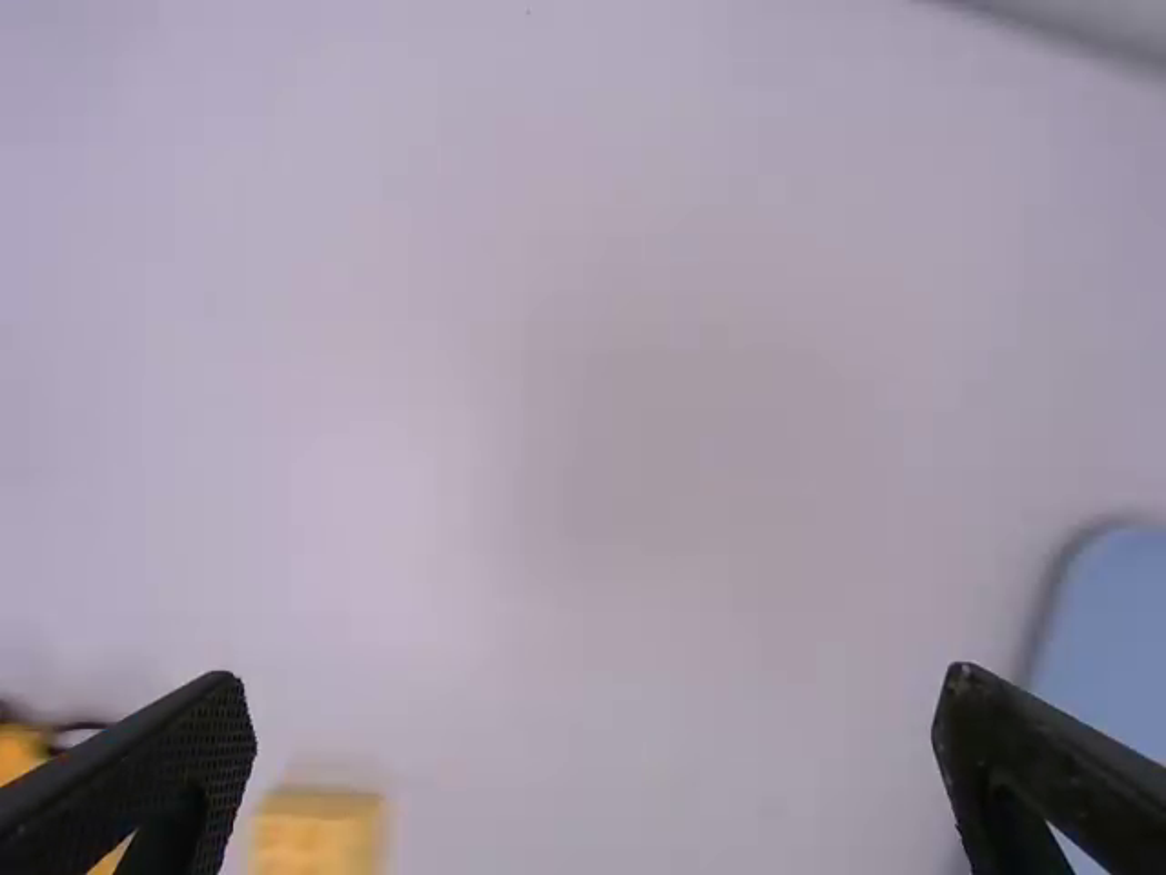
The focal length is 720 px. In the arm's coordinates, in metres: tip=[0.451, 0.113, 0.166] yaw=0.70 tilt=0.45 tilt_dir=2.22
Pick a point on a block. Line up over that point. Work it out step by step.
Block: at (314, 830)
Spot straight below the gripper: (580, 528)
Error right in the image ≈ -0.106 m
Error up in the image ≈ -0.117 m
Image right, in the arm's axes = (cos(yaw), sin(yaw)) = (cos(0.70), sin(0.70)) = (0.765, 0.644)
Image up, in the arm's axes = (-sin(yaw), cos(yaw)) = (-0.644, 0.765)
Move = error right · image right + error up · image up = -0.106 · (0.765, 0.644) + (-0.117) · (-0.644, 0.765) = (-0.006, -0.158) m
Goal = tip + move = (0.451, 0.113) + (-0.006, -0.158) = (0.445, -0.045) m
Length of the move = √((-0.006)² + (-0.158)²) = 0.158 m
Already lined up (within 0.02 m)? 0.158 ≥ 0.02, so no
